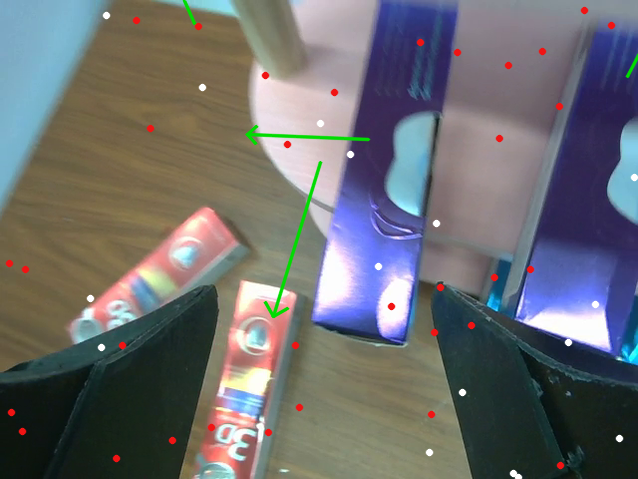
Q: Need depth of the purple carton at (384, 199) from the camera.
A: The depth is 0.171 meters.
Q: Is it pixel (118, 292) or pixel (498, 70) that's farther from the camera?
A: Pixel (118, 292) is further.
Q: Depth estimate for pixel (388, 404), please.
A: 0.378 meters, roughly.
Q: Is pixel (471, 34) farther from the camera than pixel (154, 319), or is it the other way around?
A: Pixel (471, 34) sits farther back.
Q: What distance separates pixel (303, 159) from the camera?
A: The depth is 0.234 meters.
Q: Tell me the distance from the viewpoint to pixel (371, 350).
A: Maybe 0.391 meters.
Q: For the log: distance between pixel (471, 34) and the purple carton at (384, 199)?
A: It comes to 0.140 meters.
